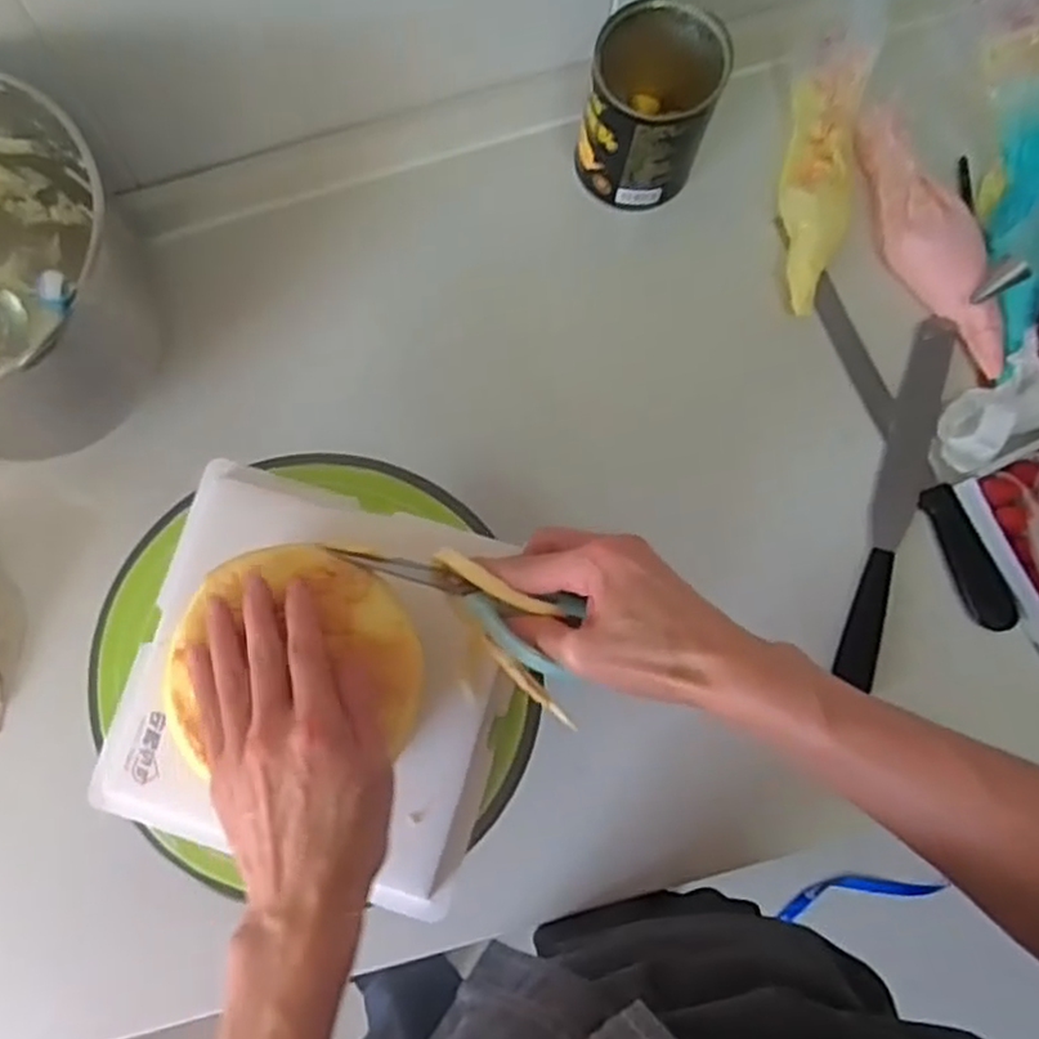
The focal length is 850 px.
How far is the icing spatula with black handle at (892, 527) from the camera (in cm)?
66.7
